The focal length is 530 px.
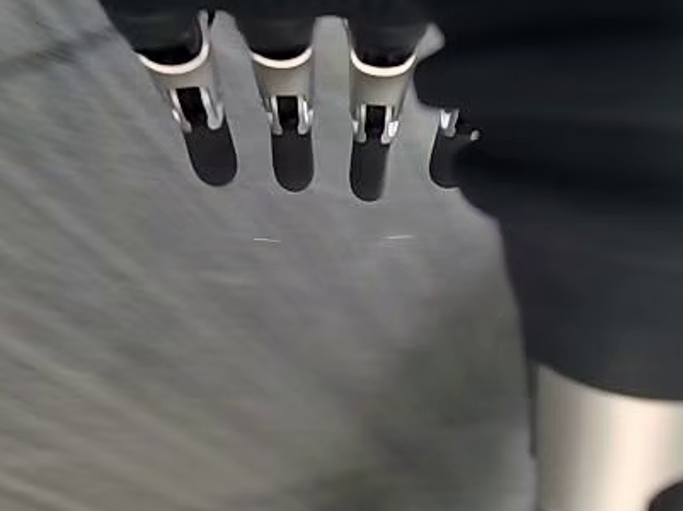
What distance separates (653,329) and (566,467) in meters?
0.025

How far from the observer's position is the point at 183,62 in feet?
0.391

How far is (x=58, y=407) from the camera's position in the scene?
0.694m

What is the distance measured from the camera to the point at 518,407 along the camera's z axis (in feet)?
4.626

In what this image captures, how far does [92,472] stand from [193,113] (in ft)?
2.431

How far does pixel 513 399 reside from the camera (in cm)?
138.0

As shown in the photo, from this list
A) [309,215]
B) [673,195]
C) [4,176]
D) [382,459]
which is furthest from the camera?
[382,459]

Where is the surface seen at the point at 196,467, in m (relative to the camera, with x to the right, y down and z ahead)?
(-0.229, 0.338, 0.841)

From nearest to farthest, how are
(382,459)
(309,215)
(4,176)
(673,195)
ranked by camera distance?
(673,195), (4,176), (309,215), (382,459)

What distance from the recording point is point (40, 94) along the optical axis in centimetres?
60.4

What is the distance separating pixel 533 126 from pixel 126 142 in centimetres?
67.7

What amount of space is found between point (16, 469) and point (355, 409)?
555mm

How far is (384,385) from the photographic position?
1057mm

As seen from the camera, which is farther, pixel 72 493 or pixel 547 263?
pixel 72 493

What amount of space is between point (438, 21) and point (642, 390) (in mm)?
50

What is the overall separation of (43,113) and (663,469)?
2.230 feet

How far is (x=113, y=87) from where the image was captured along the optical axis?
64.6cm

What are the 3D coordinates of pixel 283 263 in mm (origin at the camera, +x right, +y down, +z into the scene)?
(-91, 13, 842)

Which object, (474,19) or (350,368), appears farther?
(350,368)

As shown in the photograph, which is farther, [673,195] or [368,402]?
[368,402]

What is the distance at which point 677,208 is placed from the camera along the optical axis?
54mm

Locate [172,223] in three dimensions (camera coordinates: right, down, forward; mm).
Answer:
(-222, -40, 724)

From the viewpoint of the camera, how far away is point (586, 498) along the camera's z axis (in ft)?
0.236
